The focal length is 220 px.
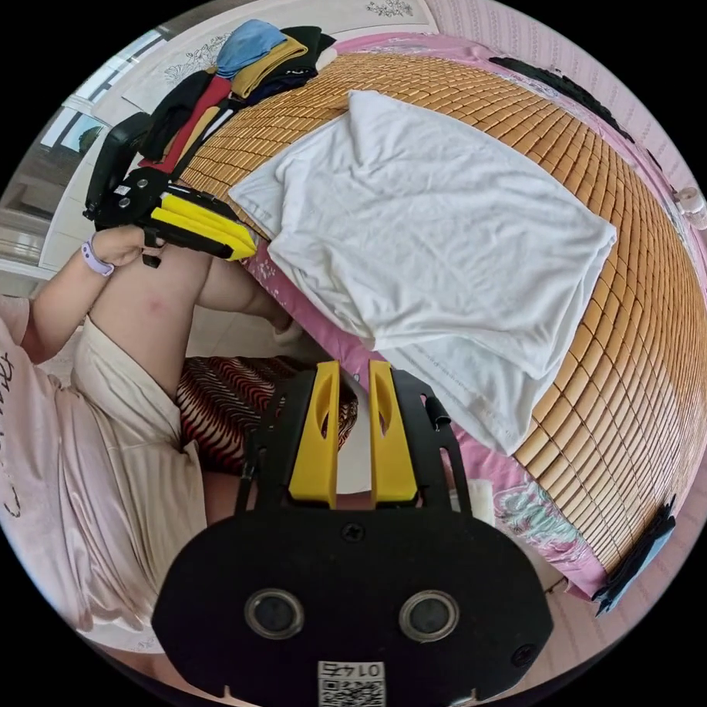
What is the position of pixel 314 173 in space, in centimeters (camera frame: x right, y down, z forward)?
(-5.9, -27.0, 25.9)

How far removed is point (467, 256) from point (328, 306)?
16.5cm

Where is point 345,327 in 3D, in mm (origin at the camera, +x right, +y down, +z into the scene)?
(-9, -29, 238)

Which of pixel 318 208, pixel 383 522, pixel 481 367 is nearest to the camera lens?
pixel 383 522

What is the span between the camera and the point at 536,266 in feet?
0.599

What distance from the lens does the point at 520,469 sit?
0.577 ft

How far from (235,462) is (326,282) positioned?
0.276 metres

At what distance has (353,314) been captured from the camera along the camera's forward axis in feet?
0.760

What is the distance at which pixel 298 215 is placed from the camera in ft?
0.837

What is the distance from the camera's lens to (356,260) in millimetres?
229

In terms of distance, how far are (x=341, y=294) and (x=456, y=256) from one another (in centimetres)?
13.3

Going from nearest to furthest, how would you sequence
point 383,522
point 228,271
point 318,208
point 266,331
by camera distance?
point 383,522
point 318,208
point 228,271
point 266,331

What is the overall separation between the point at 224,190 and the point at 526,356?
21.64 inches

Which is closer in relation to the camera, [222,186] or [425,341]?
[425,341]

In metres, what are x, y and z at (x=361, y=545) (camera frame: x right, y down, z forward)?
(0.002, 0.045, 0.039)

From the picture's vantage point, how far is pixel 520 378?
0.181 meters

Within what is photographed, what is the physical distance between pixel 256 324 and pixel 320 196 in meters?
0.808

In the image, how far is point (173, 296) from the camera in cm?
31.0

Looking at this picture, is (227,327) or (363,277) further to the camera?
(227,327)

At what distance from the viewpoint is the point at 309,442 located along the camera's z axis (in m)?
0.072

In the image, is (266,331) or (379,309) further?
(266,331)

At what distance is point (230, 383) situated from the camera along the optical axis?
384mm

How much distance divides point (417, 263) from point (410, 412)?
183mm
